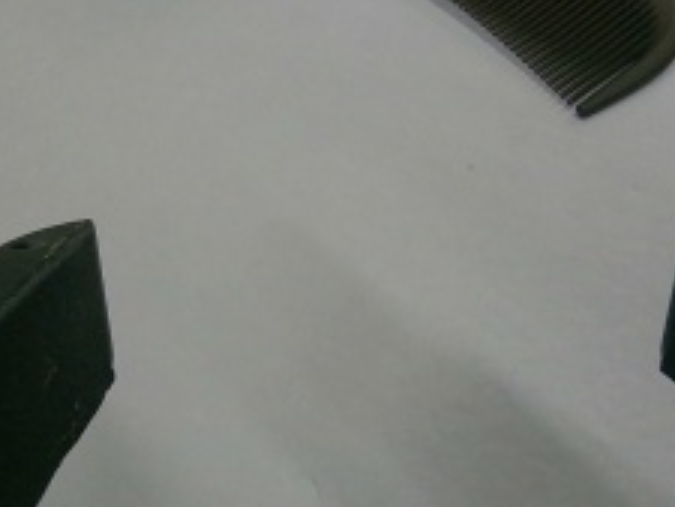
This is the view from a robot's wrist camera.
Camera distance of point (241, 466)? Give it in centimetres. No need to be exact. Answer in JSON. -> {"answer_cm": 14}
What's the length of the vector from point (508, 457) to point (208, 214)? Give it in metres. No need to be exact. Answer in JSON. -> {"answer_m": 0.10}
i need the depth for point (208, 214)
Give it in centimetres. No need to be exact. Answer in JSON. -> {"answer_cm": 18}
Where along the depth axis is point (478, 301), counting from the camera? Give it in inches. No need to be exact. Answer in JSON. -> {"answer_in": 6}
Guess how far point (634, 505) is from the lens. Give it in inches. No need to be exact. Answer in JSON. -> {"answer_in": 5}
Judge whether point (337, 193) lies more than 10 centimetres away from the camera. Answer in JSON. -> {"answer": true}
